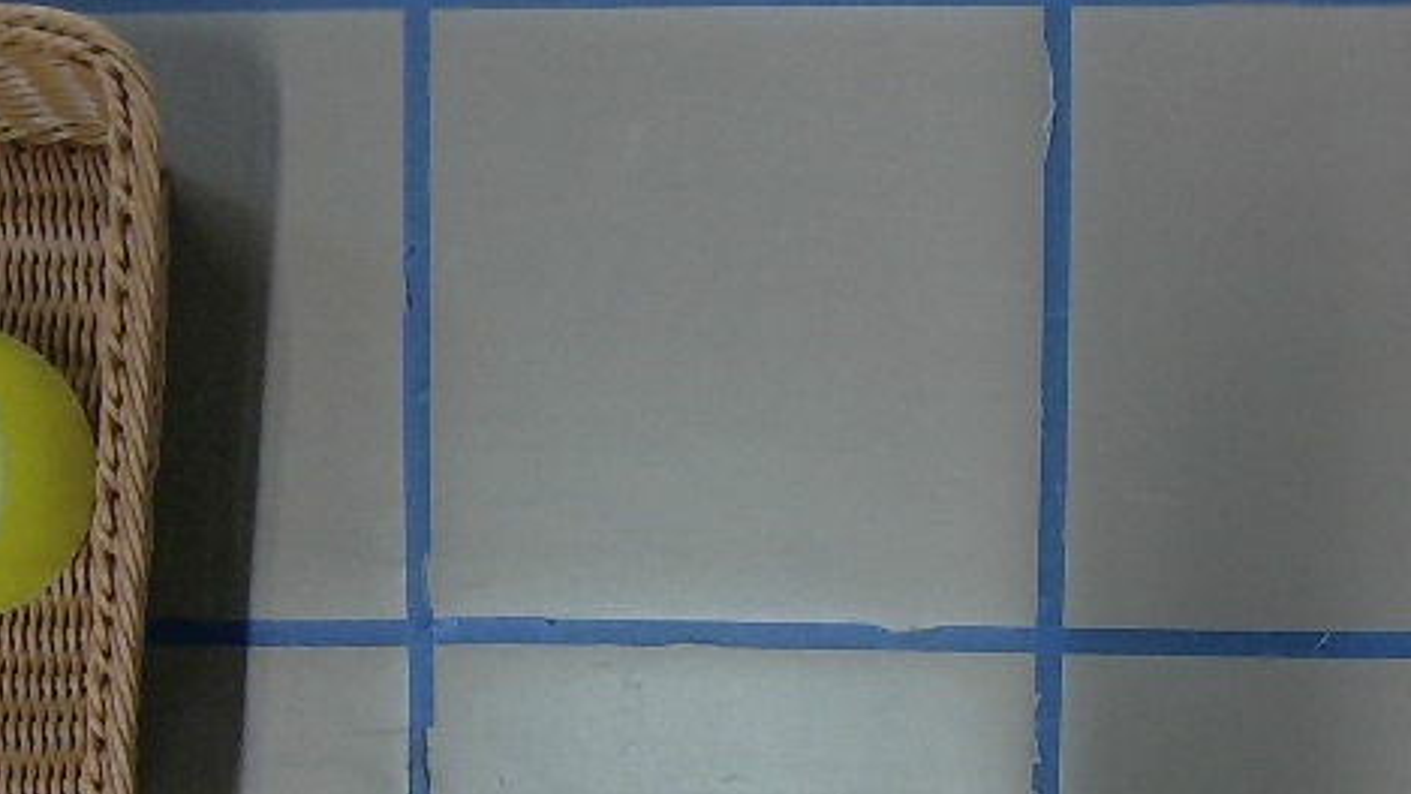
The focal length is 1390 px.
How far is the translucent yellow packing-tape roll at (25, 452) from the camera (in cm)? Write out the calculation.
Actual size: about 9.5 cm
Edges: (19, 341), (19, 603)
Apparent size = 603 - 341 = 262 px
Depth = focal length * actual size / apparent size = 1390 * 9.5 / 262 = 50.4 cm
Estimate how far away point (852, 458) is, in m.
0.53
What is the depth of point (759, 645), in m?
0.53
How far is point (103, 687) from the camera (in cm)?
49.5
